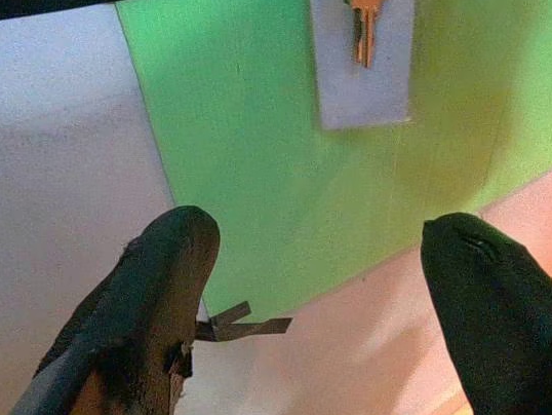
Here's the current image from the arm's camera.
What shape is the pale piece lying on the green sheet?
Roughly rectangular
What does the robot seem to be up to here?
Probably reaching to pick something up
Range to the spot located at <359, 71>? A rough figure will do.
8 inches
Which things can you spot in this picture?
Two dark gripper fingers, a green sheet, a pale rectangular piece, a key and some dark strips of tape on a light surface.
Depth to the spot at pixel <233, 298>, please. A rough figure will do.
11 inches
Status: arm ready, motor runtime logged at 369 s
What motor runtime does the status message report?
369 s
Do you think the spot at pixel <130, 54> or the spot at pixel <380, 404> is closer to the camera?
the spot at pixel <130, 54>
